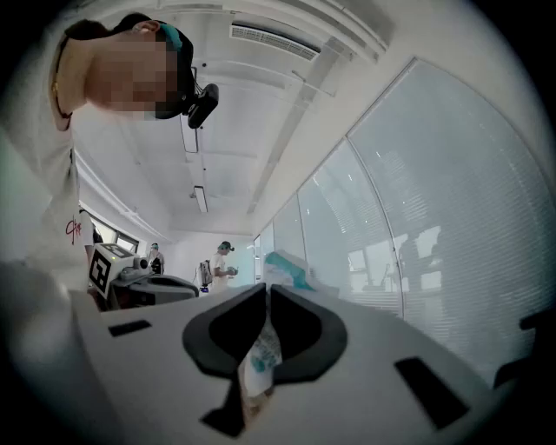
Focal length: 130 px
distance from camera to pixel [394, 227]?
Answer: Its depth is about 734 mm.
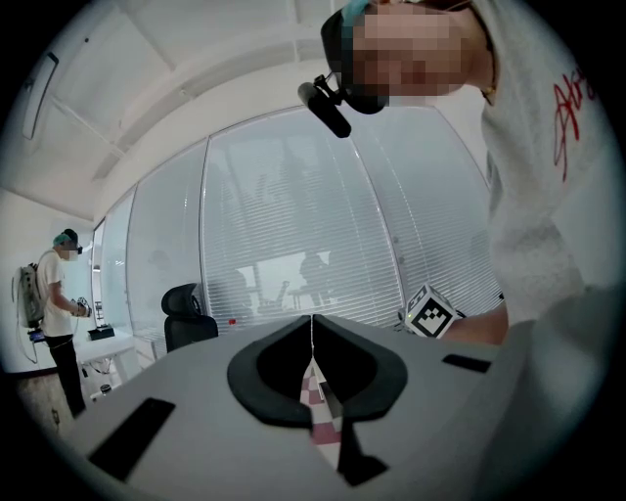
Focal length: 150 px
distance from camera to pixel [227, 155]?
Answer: Its depth is about 897 mm.
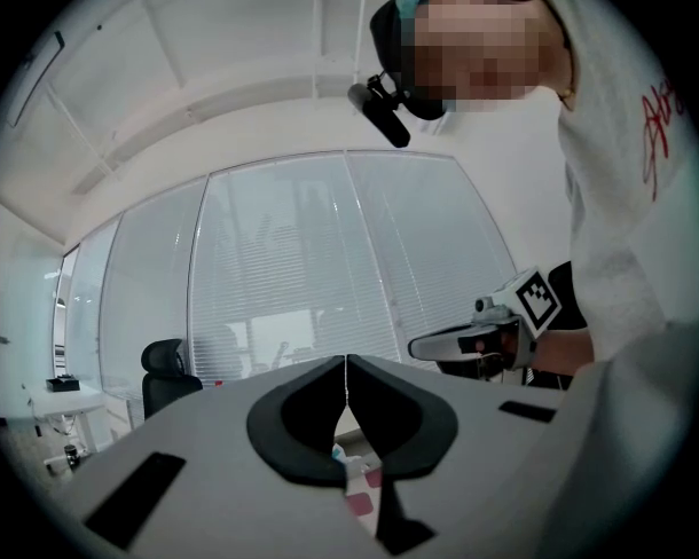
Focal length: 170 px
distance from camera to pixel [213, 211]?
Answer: Its depth is about 926 mm.
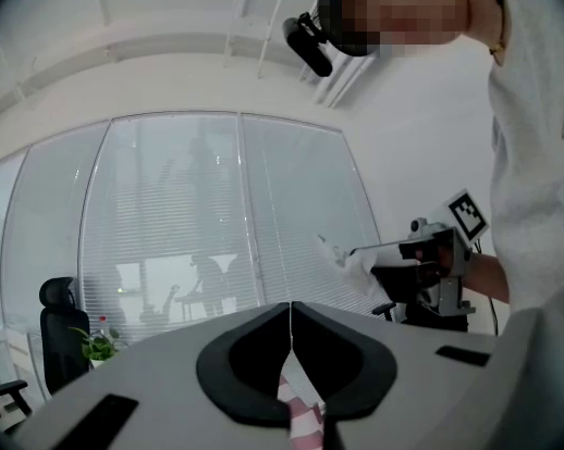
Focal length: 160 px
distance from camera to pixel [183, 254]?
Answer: Its depth is about 847 mm.
